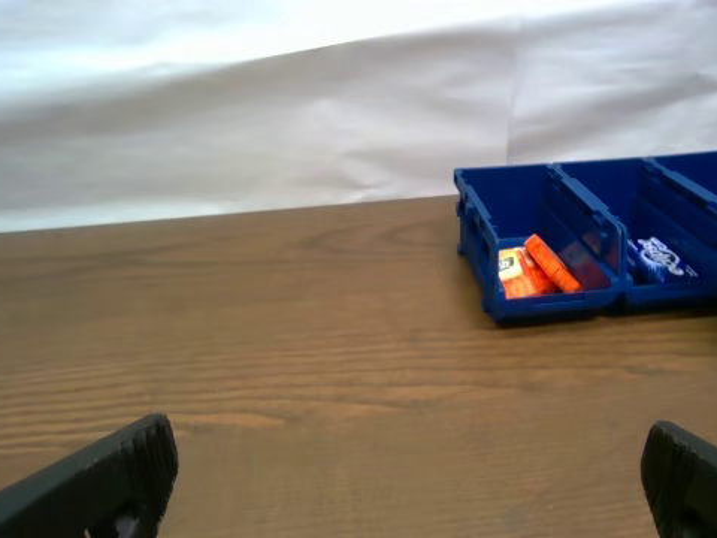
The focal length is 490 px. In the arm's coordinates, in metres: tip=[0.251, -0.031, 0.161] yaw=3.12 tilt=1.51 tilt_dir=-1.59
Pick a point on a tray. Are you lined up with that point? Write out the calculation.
Tray: pixel (619, 224)
Spot straight below the gripper: below the image
Error right in the image ~ 0.144 m
Error up in the image ~ 0.274 m
Image right, in the arm's axes = (cos(yaw), sin(yaw)) = (cos(3.12), sin(3.12)) = (-1.000, 0.022)
Image up, in the arm's axes = (-sin(yaw), cos(yaw)) = (-0.022, -1.000)
Move = error right * image right + error up * image up = 0.144 * (-1.000, 0.022) + 0.274 * (-0.022, -1.000) = (-0.150, -0.271) m
Target = tip + move = (0.251, -0.031) + (-0.150, -0.271) = (0.101, -0.302) m
Length of the move = sqrt((-0.150)**2 + (-0.271)**2) = 0.310 m
Lined up (within 0.02 m)? 0.310 >= 0.02, so no
